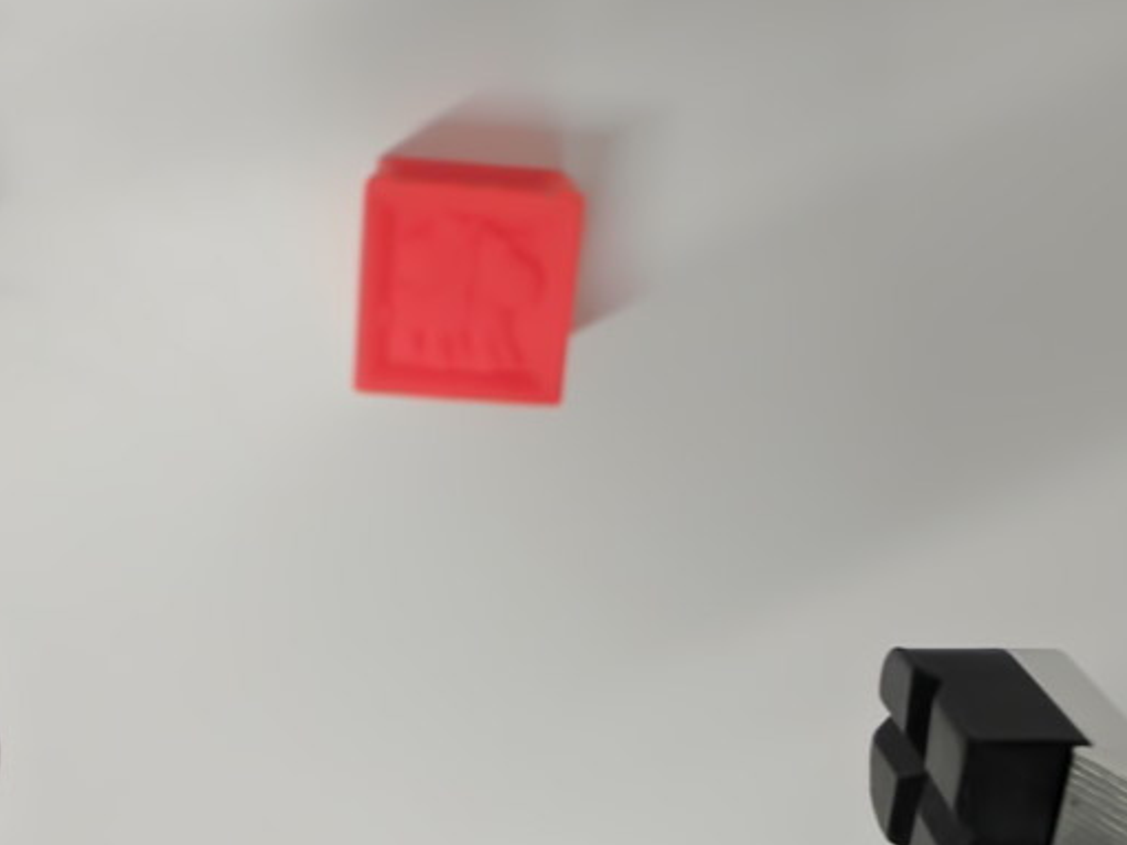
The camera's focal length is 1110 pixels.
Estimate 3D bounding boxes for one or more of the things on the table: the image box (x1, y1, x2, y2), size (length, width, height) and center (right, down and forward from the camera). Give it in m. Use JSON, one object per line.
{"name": "red block", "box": [357, 159, 582, 404], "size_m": [0.056, 0.053, 0.052], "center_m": [-0.026, -0.041, 0.298]}

